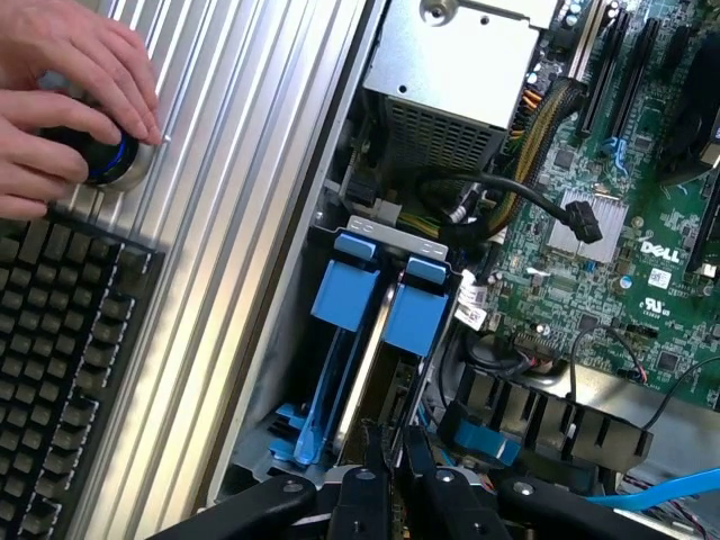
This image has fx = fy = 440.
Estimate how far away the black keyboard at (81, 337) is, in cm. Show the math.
Physical size ≈ 21.6 cm
Edges: (81, 223), (81, 489)
Size in the image = 489 − 223 = 266 px
Distance = focal length × physical size / size in the image = 440 × 21.6 / 266 = 35.7 cm
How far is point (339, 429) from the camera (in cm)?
20.2
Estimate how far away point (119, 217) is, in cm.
37.5
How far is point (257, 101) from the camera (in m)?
0.368
